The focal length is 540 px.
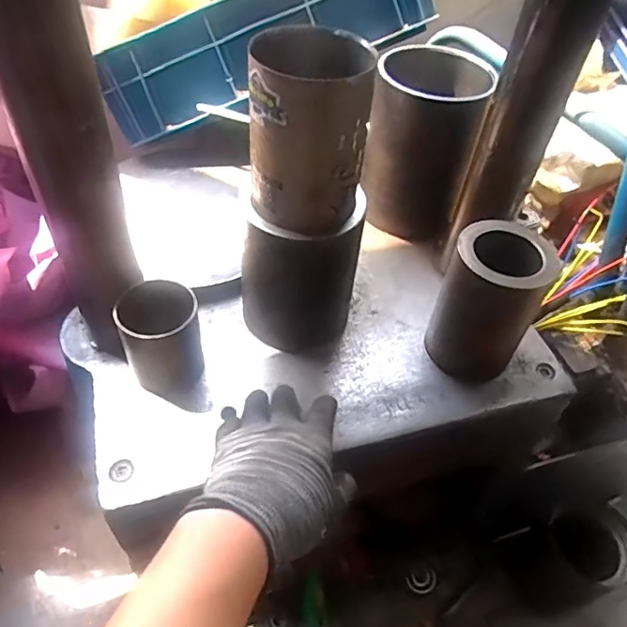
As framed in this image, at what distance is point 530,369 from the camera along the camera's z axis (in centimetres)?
56.1

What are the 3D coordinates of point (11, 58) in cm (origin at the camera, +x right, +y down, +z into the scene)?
(-18.8, -15.9, 33.7)

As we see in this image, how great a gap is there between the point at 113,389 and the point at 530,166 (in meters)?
0.459

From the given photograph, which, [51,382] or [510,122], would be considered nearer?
[510,122]

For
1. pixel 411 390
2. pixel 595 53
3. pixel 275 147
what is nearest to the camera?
pixel 275 147

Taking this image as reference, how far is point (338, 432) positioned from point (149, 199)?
1.284 ft

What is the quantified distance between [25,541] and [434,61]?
2.914 feet

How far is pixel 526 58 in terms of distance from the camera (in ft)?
1.514

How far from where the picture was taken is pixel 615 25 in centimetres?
101.4

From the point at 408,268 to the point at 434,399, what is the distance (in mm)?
187

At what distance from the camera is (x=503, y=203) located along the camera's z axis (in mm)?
554

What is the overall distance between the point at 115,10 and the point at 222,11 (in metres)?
0.193

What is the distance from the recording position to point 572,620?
0.837 meters

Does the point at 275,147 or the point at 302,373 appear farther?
the point at 302,373

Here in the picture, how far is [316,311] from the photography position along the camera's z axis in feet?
1.766

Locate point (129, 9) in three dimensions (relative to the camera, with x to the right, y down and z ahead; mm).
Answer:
(-253, -416, 740)

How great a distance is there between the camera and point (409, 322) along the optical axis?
590 mm

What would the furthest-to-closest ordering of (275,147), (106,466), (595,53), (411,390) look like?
(595,53) → (411,390) → (106,466) → (275,147)

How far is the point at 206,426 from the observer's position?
0.499 m

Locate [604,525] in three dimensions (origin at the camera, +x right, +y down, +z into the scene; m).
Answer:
(0.411, 0.298, 0.762)

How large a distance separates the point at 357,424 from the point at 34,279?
51.3 centimetres

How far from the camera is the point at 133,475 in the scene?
460 mm

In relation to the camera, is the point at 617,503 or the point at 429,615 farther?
the point at 617,503
